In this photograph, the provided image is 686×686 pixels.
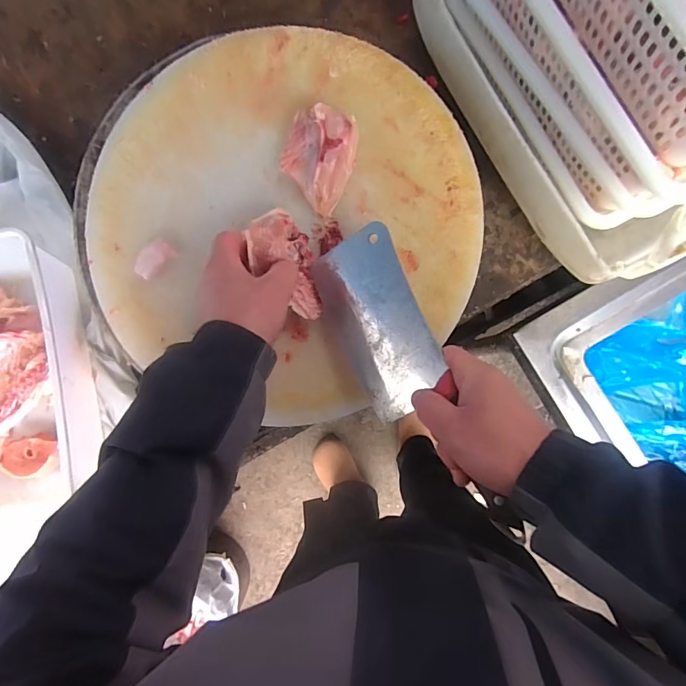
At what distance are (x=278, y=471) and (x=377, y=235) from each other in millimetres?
1134

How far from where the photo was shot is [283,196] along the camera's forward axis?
0.476 metres

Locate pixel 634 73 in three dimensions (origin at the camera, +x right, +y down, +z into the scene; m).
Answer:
(0.226, -0.208, 0.340)

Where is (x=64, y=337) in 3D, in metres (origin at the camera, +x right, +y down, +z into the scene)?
(-0.323, -0.007, 0.510)

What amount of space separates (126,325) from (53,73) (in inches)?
16.62

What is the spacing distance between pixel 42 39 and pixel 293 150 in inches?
17.96

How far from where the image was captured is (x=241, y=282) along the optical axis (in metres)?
0.375

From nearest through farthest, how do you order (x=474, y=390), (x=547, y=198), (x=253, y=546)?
(x=474, y=390) < (x=547, y=198) < (x=253, y=546)

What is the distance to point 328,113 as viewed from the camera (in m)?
0.433

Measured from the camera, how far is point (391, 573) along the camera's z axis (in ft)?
1.000

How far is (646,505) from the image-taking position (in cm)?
24.6

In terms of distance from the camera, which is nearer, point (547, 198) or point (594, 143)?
point (594, 143)

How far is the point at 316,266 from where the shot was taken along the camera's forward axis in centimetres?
45.2

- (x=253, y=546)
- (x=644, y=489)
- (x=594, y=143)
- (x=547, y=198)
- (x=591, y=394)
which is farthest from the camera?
(x=253, y=546)

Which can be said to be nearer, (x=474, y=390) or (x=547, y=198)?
(x=474, y=390)

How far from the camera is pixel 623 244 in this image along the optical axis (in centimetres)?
55.5

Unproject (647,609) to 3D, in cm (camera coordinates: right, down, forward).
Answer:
(16.6, 14.6, 24.0)

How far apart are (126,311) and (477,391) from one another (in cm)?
36.5

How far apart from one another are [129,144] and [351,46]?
259 millimetres

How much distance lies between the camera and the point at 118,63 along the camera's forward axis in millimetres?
604

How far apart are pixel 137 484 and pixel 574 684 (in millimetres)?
280

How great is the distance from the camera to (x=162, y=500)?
0.304m

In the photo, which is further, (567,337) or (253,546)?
(253,546)
